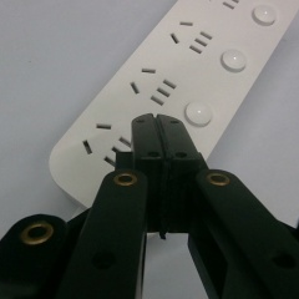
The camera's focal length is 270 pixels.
The distance separating the surface at (238, 207) and the strip seen at (196, 69) is roughly 0.114 meters.
The distance separating the surface at (5, 121) and the surface at (222, 102) is roughly 0.136 meters.
Measured from the camera, the closer of the surface at (14, 105) and the surface at (212, 236) is the surface at (212, 236).
Measured from the camera, the strip seen at (196, 69) is 0.164 meters away.
The distance from the surface at (107, 192) to the surface at (14, 105) is 0.136 meters.
Measured point to point, the surface at (212, 236) and the surface at (47, 229) are 0.041 meters apart.
Comparing how far the surface at (238, 207) and the surface at (5, 121) are from the camera, the farther is the surface at (5, 121).
Looking through the camera, the surface at (47, 229) is about 0.063 meters away.
